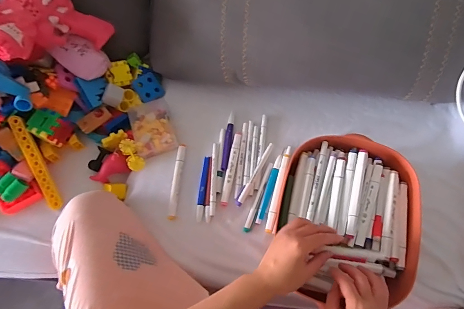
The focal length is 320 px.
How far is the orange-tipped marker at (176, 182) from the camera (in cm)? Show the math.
Opposite edges: (182, 144), (171, 220)
Physical size across the view ≈ 14.7 cm
Size in pixels = sqrt((182 - 171)^2 + (220 - 144)^2) = 77 px
Distance from the camera = focal length * physical size / size in pixels = 320 * 14.7 / 77 = 61.1 cm
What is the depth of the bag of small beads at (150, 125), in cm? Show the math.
Opposite edges: (144, 103), (160, 154)
Physical size across the view ≈ 10.8 cm
Size in pixels = sqrt((160 - 144)^2 + (154 - 103)^2) = 53 px
Distance from the camera = focal length * physical size / size in pixels = 320 * 10.8 / 53 = 65.2 cm
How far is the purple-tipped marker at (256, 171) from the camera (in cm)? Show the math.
Opposite edges: (272, 145), (239, 206)
Physical size across the view ≈ 13.3 cm
Size in pixels = sqrt((272 - 239)^2 + (206 - 145)^2) = 69 px
Distance from the camera = focal length * physical size / size in pixels = 320 * 13.3 / 69 = 61.7 cm
